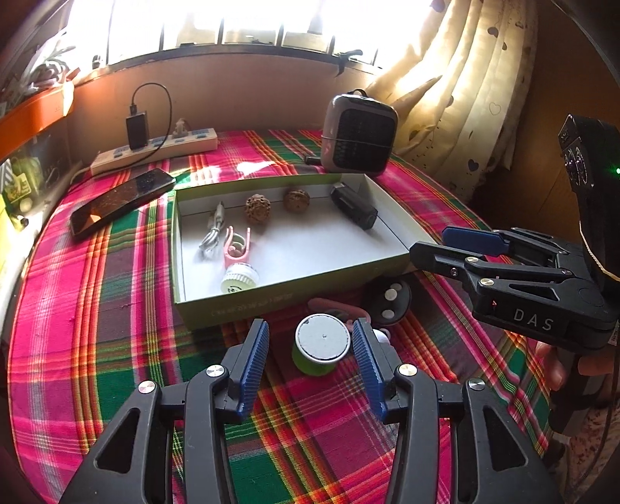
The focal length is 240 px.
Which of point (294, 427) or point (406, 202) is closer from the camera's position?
point (294, 427)

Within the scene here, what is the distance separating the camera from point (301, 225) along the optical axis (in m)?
0.255

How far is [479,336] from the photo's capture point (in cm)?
19.3

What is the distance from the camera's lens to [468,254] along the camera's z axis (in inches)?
4.57

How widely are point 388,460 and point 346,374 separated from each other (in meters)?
0.072

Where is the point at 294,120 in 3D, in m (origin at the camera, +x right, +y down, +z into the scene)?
(-0.040, -0.367, 0.536)

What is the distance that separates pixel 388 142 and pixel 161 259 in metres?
0.349

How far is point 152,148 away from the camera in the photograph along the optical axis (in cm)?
31.4

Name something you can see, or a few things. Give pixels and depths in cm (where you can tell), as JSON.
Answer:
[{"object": "small white-and-green cylinder", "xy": [239, 278], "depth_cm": 15.8}, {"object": "white power strip", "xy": [161, 154], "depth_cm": 32.7}, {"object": "small grey heater", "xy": [359, 134], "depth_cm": 31.4}, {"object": "coiled cable", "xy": [213, 235]}, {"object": "pink clip", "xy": [236, 248], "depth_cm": 20.3}, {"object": "dark phone", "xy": [120, 202], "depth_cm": 22.3}]

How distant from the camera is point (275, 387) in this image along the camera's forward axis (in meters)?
0.141

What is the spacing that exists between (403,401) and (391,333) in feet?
0.411

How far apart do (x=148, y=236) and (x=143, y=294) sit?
7.7 cm

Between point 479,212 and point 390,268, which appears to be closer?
point 390,268

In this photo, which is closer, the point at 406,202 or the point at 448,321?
the point at 448,321

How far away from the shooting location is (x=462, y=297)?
22.7cm

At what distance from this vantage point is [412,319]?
7.77 inches

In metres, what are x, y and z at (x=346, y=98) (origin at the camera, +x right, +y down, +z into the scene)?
(0.053, -0.238, 0.282)

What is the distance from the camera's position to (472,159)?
69.5cm
